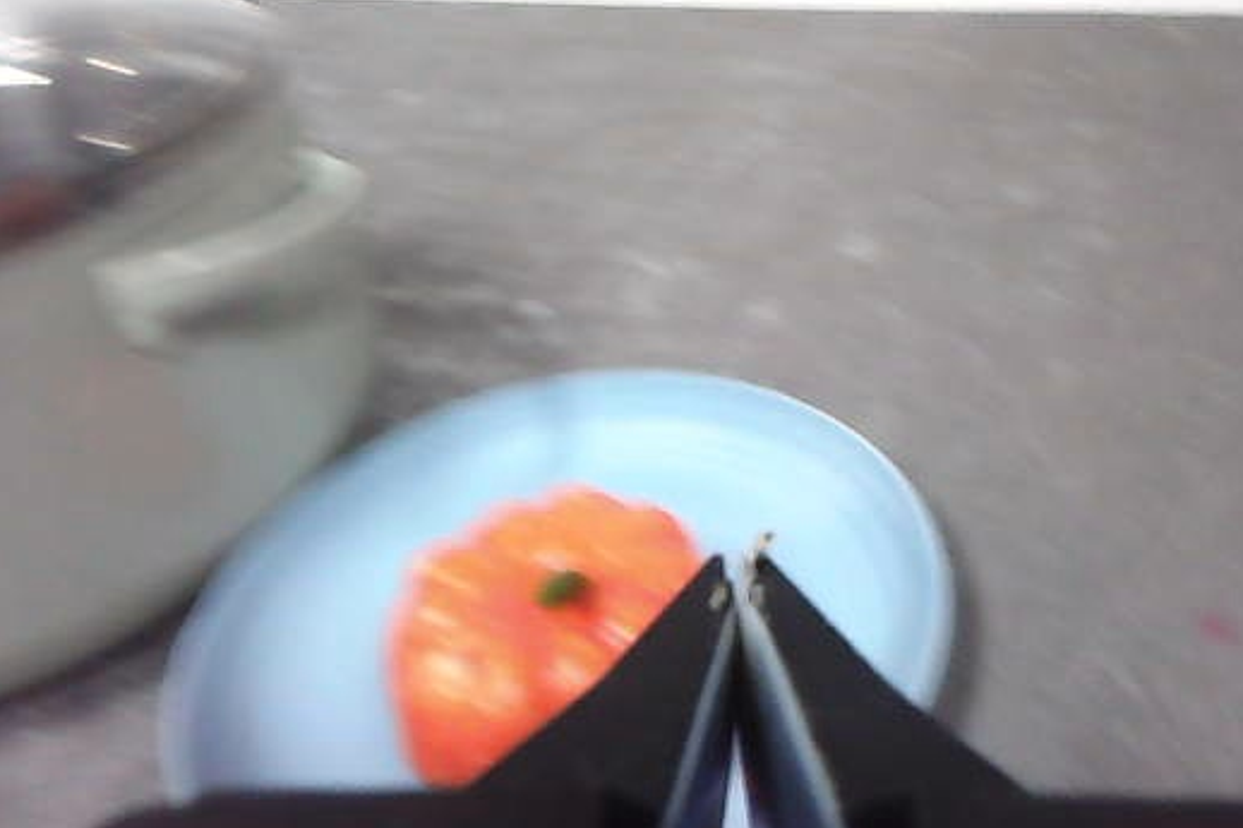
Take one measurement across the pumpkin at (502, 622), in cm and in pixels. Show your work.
Real size ~ 7.4 cm
Edges: (393, 708), (650, 507)
Size in pixels = sqrt((650 - 393)**2 + (708 - 507)**2) = 326 px
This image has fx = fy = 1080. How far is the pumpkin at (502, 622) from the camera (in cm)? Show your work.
Depth = focal length * real size / size in pixels = 1080 * 7.4 / 326 = 24.5 cm
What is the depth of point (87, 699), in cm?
30.6
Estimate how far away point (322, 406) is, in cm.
33.4
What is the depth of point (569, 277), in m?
0.482
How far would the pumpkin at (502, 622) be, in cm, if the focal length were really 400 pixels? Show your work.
Depth = focal length * real size / size in pixels = 400 * 7.4 / 326 = 9.1 cm
